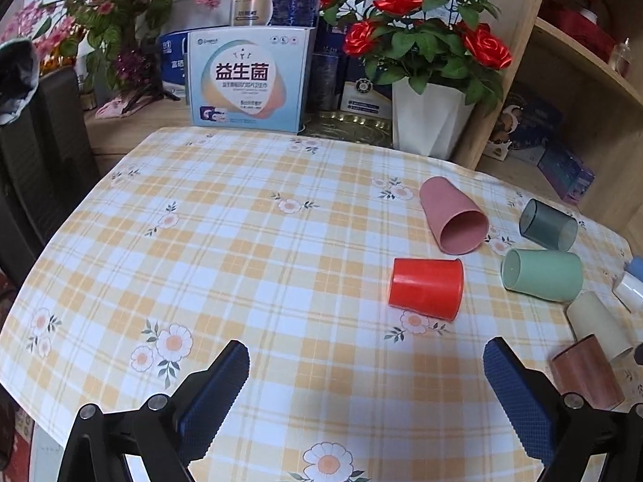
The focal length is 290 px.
Input: If image x increased to the left instead, would the x of the red cup at <428, 287> minus the x of the brown cup at <583, 371> be positive or negative?
Output: Positive.
Input: Scanning the image column by column from right to left, which do you reach first, the brown cup at <583, 371> or the red cup at <428, 287>?
Output: The brown cup.
